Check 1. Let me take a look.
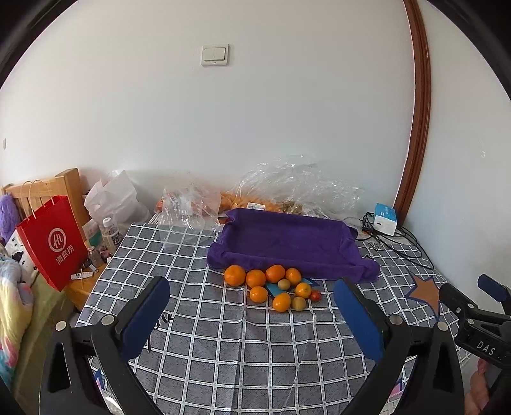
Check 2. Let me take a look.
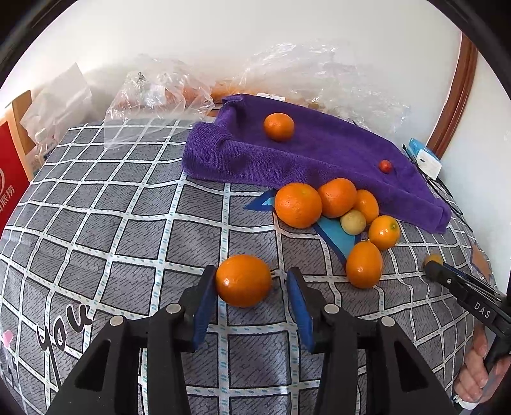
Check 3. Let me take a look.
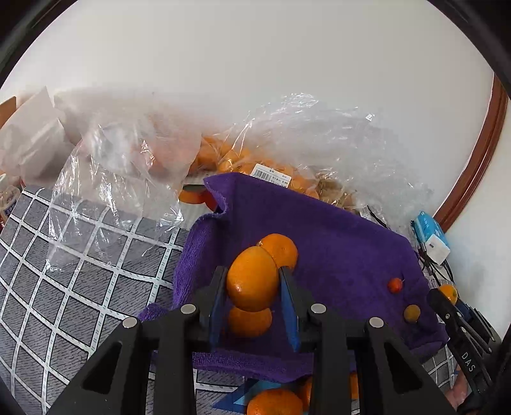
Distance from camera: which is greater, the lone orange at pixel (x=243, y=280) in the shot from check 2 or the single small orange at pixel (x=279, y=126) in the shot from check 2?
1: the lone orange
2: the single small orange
2
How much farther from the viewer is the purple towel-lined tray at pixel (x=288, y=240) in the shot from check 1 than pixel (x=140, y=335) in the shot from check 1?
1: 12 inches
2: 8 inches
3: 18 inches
3
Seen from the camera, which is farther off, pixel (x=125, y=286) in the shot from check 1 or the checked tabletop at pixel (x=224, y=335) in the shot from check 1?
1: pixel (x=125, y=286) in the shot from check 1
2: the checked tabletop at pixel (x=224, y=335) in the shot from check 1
1
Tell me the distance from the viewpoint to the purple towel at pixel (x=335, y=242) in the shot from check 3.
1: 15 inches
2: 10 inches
2
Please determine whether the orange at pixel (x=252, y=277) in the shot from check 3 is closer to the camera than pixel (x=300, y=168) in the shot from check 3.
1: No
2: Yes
2
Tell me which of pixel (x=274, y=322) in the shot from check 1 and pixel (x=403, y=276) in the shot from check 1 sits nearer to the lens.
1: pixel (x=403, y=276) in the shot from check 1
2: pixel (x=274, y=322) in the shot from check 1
2
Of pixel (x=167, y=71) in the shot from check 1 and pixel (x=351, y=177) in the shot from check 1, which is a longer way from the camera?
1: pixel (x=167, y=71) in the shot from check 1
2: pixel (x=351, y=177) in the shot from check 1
2
